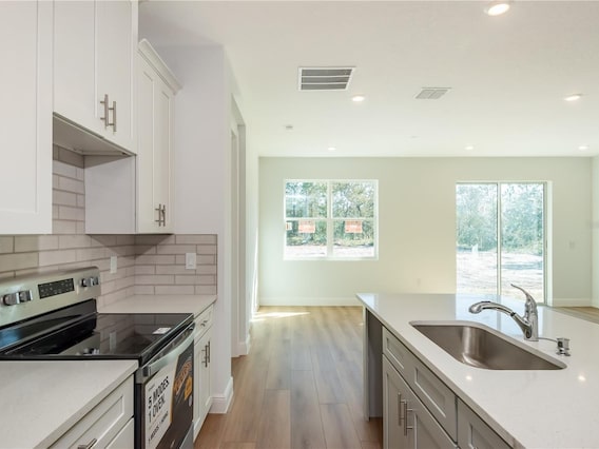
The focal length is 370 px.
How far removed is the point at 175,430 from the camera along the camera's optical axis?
65.9 inches

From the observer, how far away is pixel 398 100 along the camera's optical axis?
3861mm

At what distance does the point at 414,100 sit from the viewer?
3.87 metres

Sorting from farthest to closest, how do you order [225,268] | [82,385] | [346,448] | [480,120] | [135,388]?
[480,120], [225,268], [346,448], [135,388], [82,385]

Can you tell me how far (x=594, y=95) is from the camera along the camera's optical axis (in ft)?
12.4

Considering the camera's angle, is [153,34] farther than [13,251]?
Yes

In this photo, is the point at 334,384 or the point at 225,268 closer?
the point at 225,268

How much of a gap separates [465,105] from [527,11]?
5.87 ft

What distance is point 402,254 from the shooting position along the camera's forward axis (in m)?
6.82

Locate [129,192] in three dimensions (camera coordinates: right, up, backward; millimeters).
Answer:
(-947, 179, -2030)

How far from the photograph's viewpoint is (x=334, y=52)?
280cm

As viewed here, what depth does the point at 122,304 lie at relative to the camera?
232 centimetres

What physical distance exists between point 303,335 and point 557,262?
512 centimetres

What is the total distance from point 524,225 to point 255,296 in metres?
5.11

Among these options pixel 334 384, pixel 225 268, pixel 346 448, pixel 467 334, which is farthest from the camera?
pixel 334 384

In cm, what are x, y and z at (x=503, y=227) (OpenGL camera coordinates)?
(376, -5, -701)

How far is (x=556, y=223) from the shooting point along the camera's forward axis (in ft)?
22.6

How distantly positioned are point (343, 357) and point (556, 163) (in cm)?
569

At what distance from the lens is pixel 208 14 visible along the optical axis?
229 centimetres

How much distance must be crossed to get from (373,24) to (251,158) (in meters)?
2.60

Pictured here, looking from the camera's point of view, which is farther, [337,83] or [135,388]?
[337,83]

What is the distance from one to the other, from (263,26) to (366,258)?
5.04 meters

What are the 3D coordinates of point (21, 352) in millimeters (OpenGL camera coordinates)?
(-1035, -477, -1345)
